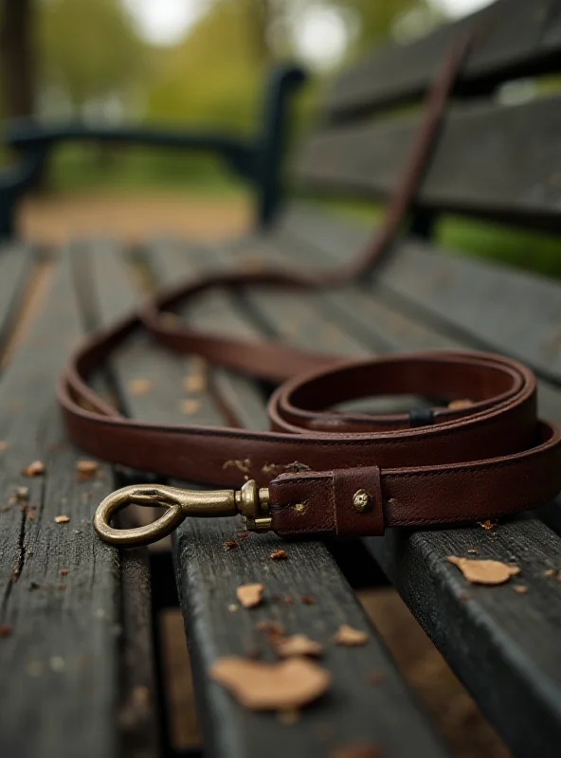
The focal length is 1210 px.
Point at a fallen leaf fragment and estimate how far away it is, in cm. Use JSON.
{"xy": [271, 681], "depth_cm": 39.9}
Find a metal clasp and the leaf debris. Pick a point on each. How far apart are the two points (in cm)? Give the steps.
Metal clasp: at (179, 509), depth ≈ 49.6 cm
Leaf debris: at (483, 570), depth ≈ 46.5 cm
Gap across the image ≈ 12.1 cm
Depth gap = 49.6 − 46.5 = 3.1 cm
Distance = √(gap across the image² + depth gap²) = √(12.1² + 3.1²) = 12.5 cm
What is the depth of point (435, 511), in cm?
50.0
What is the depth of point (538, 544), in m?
0.493
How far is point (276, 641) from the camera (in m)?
0.426
